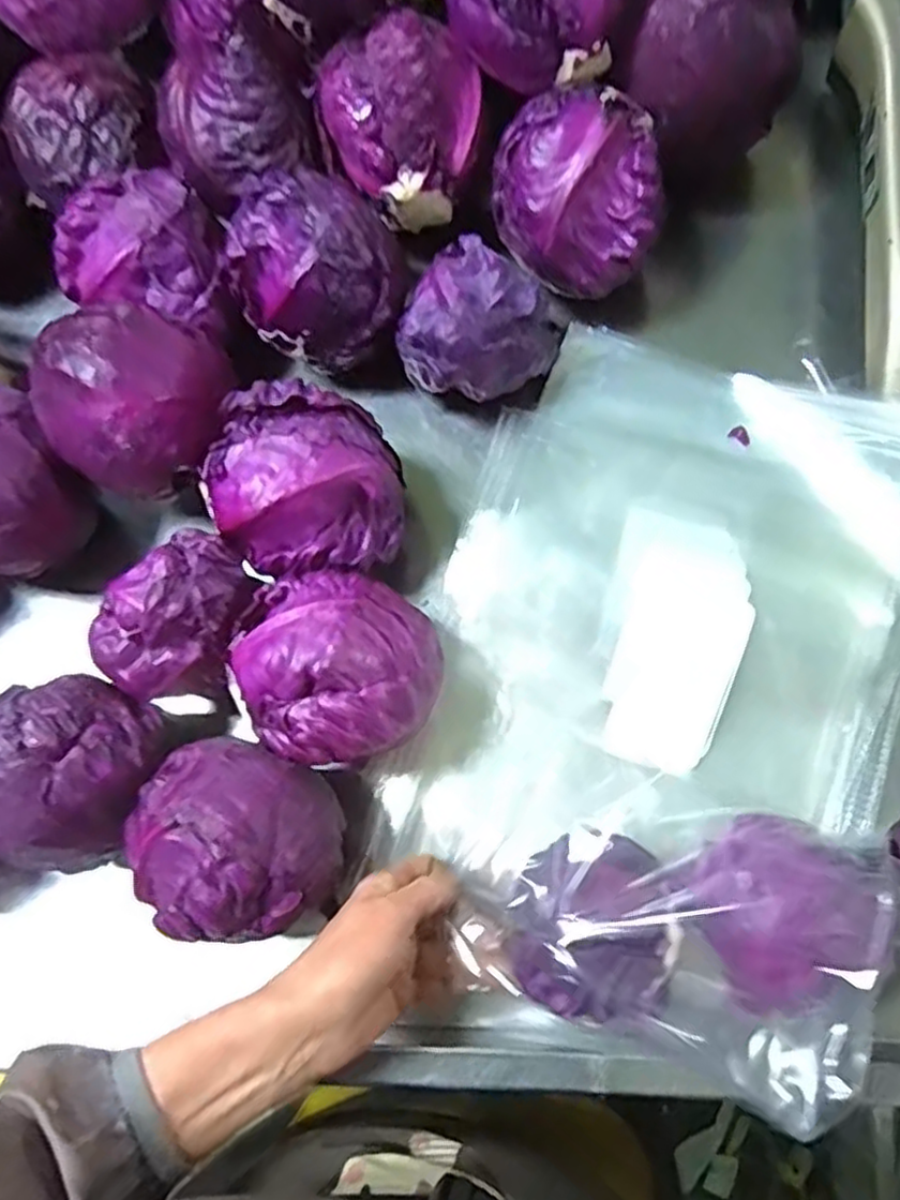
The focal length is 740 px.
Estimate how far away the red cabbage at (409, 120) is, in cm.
46.1
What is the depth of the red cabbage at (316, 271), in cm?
44.7
